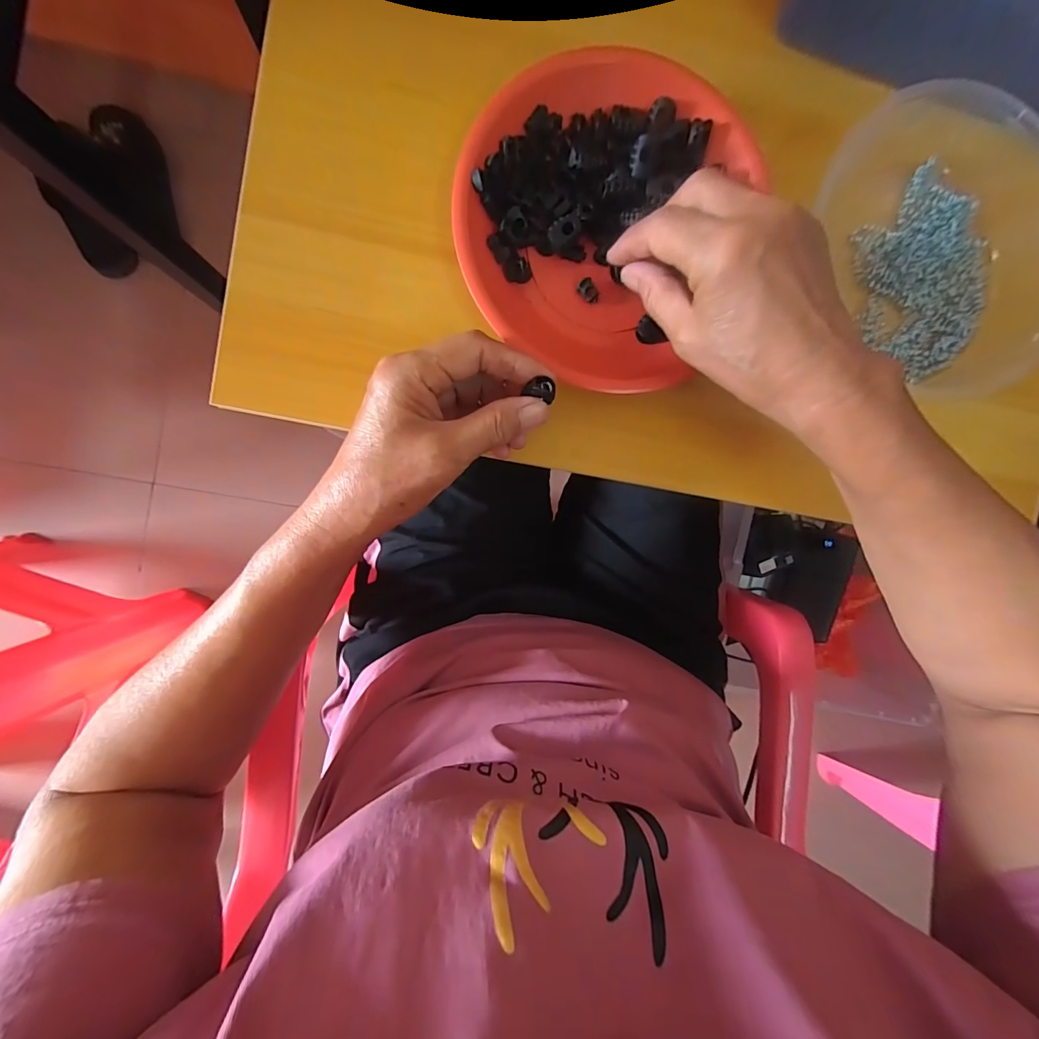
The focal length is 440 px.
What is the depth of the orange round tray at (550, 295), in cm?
27.3
